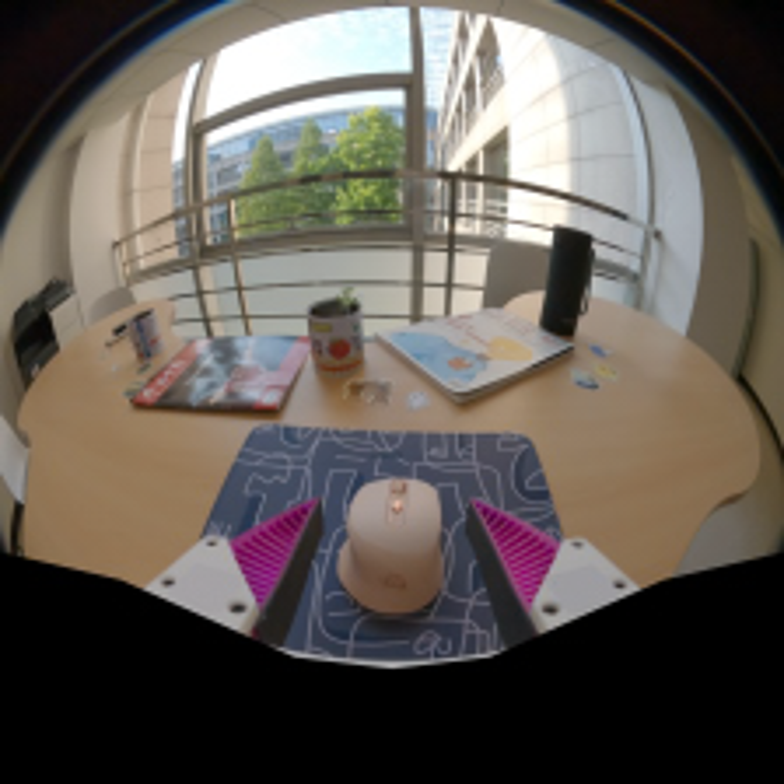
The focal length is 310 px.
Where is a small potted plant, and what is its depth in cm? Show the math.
Location: (337, 323)
Edge pixels: (309, 330), (362, 330)
Size in pixels = 362 − 309 = 53 px
Physical size ≈ 6.7 cm
Distance = focal length × physical size / size in pixels = 310 × 6.7 / 53 = 39.2 cm
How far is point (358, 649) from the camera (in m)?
0.141
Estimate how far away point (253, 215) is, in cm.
152.4
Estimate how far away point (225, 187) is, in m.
1.433
